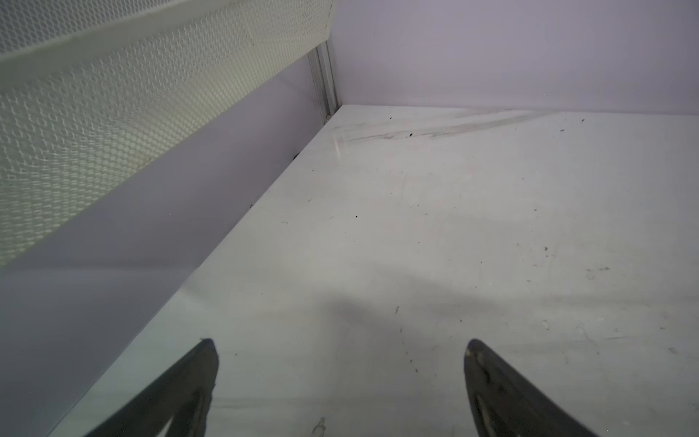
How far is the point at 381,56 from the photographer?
1.330 ft

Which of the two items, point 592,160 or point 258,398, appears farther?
point 592,160

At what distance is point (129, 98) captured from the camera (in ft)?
0.36

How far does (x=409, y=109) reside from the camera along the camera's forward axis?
397 millimetres

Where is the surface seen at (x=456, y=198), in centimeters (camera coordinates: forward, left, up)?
(25.1, -11.6, 1.6)

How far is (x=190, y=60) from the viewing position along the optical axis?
127mm

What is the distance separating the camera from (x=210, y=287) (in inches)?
9.45

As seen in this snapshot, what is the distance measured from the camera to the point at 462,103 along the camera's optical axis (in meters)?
0.40

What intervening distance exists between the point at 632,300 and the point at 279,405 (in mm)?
241

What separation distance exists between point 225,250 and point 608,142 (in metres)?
0.42

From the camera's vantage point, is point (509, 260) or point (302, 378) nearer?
point (302, 378)

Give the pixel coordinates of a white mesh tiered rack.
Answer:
(95, 113)

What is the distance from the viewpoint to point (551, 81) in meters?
0.33

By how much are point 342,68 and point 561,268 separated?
0.42m

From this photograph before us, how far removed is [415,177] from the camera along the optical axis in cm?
28.5

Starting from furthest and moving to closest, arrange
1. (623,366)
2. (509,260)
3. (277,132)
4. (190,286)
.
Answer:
(277,132) → (190,286) → (509,260) → (623,366)

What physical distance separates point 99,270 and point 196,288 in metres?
0.08

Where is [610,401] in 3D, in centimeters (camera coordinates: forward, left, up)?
(13.3, -14.5, -9.5)
